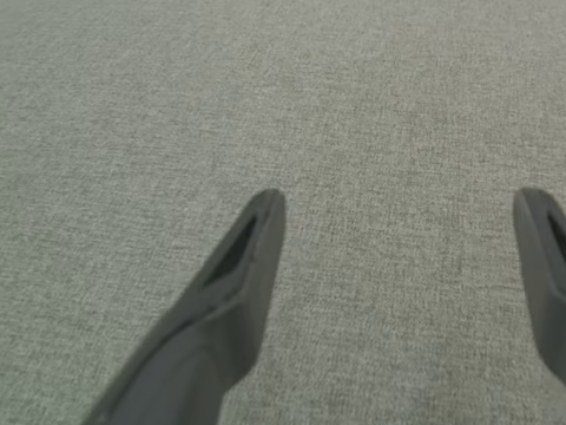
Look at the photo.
Operator: So how far is the spot at pixel (420, 340) from the spot at pixel (77, 89)? I need it in cm.
Robot: Approx. 18.9 centimetres
Operator: Check which of the spot at pixel (267, 103) and the spot at pixel (1, 328) is farther from the camera.
Robot: The spot at pixel (267, 103)
Operator: Judging from the image, how far is the spot at pixel (373, 56) from the spot at pixel (267, 103)? I need it in cm.
Robot: Approx. 5.9 centimetres
Operator: Between the spot at pixel (40, 178) and the spot at pixel (181, 274), what's the distance? I need it in cm.
Robot: Approx. 7.5 centimetres
Operator: How far is the spot at pixel (373, 56) from where the picture was taken? I need it in cm.
Robot: Approx. 26.5 centimetres
